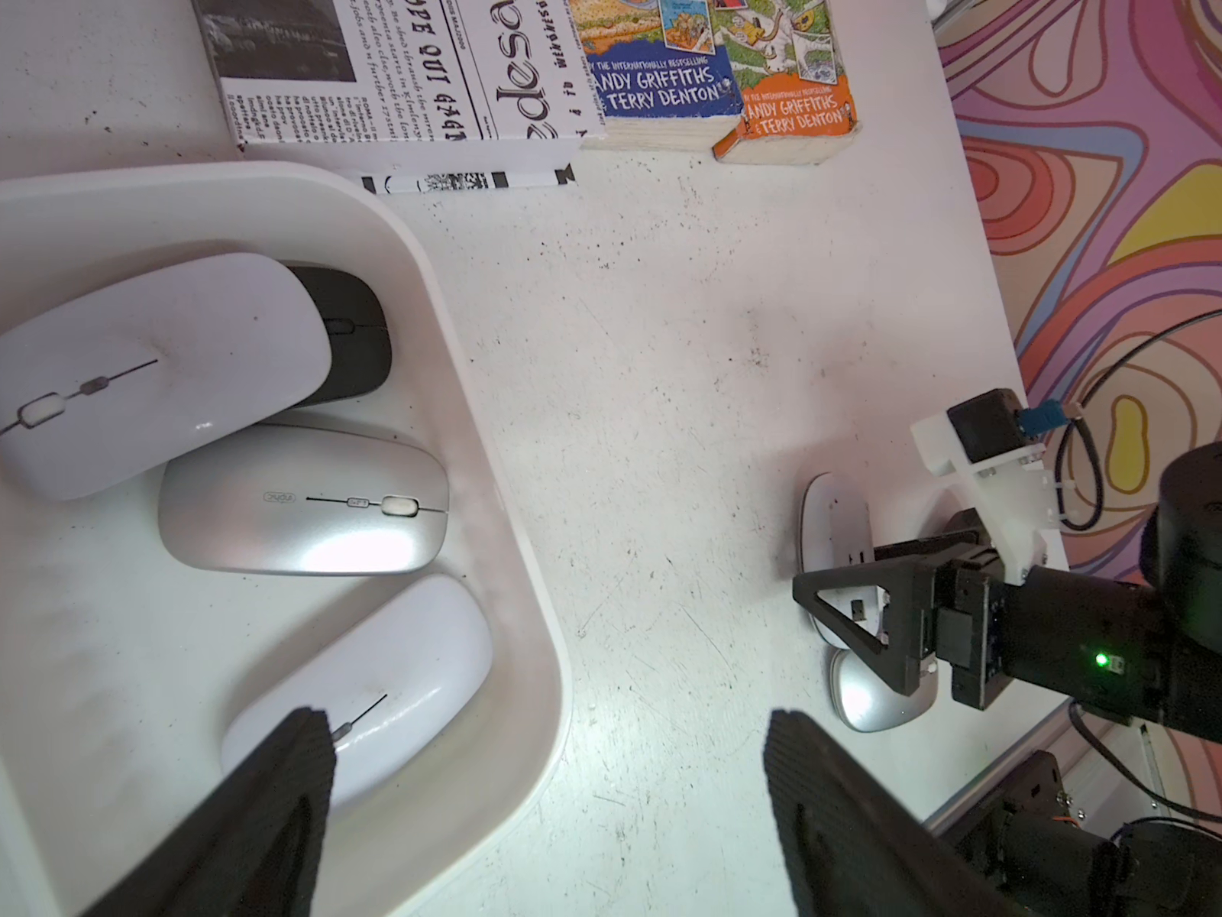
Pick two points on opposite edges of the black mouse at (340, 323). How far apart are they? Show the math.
True size ≈ 5.5 cm
Opposite edges: (338, 269), (343, 398)
Size in the image = √((343 - 338)² + (398 - 269)²) = 129 px
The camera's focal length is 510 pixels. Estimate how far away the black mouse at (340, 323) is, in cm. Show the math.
Distance = focal length · true size / size in the image = 510 · 5.5 / 129 = 21.7 cm
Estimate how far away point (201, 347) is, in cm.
18.5
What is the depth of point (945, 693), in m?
0.41
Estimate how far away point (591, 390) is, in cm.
30.6
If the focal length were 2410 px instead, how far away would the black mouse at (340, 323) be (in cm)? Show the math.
Distance = focal length · true size / size in the image = 2410 · 5.5 / 129 = 102.8 cm
